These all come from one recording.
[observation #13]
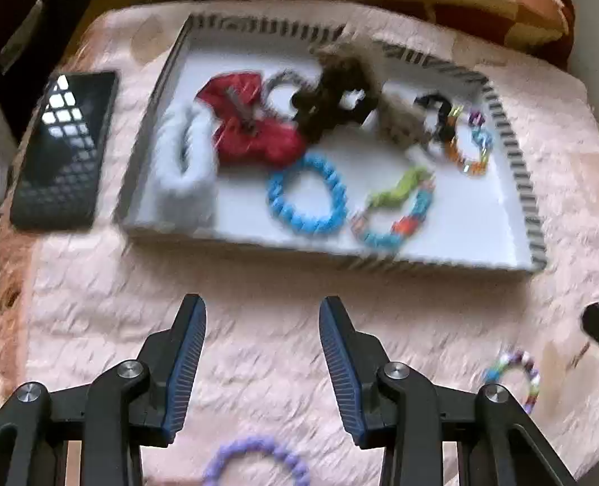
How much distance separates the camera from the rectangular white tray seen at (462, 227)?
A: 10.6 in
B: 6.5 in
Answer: A
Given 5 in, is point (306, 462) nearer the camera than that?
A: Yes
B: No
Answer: B
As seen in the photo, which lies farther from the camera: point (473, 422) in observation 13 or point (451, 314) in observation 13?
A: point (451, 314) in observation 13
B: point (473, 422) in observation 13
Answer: A
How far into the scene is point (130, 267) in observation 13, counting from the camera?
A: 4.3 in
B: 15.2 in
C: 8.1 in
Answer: C
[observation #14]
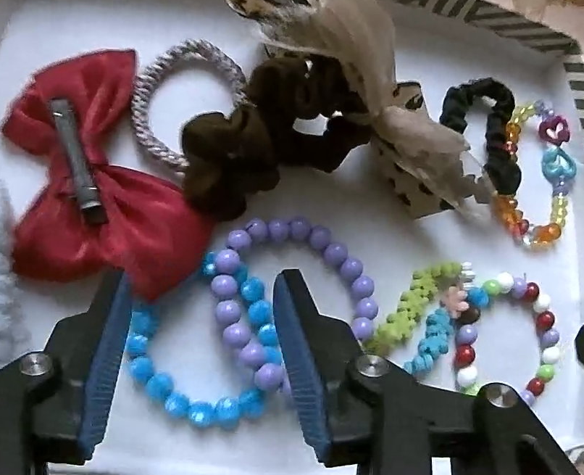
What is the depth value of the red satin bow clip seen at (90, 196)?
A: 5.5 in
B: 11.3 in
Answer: A
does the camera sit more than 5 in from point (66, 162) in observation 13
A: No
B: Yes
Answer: B
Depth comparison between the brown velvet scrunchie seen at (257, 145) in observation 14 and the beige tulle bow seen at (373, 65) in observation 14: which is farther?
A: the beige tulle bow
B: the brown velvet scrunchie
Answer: B
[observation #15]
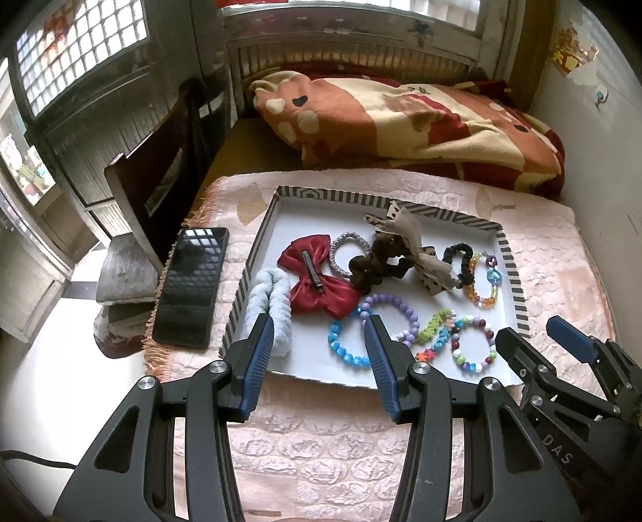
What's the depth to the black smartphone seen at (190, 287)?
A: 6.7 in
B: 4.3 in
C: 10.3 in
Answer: C
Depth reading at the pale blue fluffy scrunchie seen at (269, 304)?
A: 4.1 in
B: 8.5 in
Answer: B
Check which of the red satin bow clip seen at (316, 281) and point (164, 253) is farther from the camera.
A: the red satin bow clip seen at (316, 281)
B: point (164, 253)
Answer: B
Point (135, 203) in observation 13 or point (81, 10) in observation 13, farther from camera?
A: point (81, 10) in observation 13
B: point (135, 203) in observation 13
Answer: A
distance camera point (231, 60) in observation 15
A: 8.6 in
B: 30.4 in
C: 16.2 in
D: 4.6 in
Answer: C
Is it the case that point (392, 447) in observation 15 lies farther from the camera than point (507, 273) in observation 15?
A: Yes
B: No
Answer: B
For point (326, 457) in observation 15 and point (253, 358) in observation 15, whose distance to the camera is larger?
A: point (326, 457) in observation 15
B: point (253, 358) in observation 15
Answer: A
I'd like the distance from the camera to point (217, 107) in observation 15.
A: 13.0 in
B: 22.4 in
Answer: B
